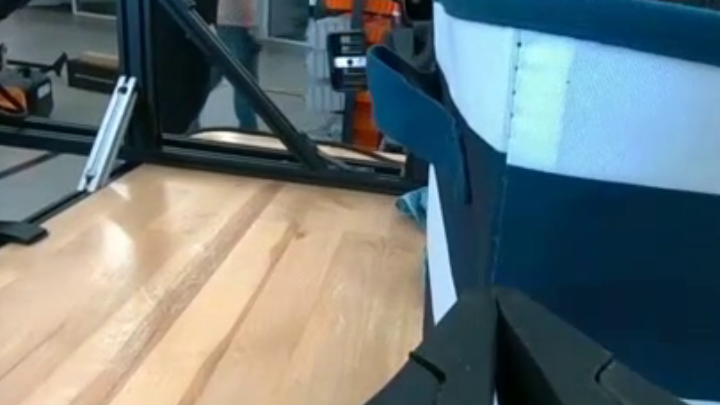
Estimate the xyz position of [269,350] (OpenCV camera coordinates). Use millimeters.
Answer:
(-64, 108, 429)

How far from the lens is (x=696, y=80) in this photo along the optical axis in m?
0.125

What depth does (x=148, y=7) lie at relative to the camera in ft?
2.284

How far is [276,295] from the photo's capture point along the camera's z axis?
0.499 meters

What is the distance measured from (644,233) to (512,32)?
0.060 metres

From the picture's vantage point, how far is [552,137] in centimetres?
13.5

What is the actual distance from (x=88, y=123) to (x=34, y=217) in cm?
27.0

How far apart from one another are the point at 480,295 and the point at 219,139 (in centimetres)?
78.3

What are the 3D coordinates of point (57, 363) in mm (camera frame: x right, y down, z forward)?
(-198, 107, 406)

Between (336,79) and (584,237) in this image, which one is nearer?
(584,237)

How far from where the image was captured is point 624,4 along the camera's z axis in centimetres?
12.3

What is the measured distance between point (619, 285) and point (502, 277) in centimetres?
3.1

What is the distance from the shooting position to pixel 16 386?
38.5 centimetres

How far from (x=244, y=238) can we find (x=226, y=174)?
0.627 feet

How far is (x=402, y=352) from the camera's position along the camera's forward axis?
1.422 ft

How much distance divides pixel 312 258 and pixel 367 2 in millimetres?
2220

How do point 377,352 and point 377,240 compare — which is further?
point 377,240

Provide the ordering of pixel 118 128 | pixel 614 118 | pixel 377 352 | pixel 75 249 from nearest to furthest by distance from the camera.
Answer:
pixel 614 118 → pixel 377 352 → pixel 75 249 → pixel 118 128

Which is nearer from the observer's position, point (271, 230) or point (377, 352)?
point (377, 352)

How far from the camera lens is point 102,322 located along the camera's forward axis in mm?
450

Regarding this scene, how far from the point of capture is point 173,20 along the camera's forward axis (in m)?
0.721

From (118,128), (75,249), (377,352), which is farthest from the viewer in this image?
(118,128)

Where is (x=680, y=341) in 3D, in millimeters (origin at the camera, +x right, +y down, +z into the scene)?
(88, 39, 148)
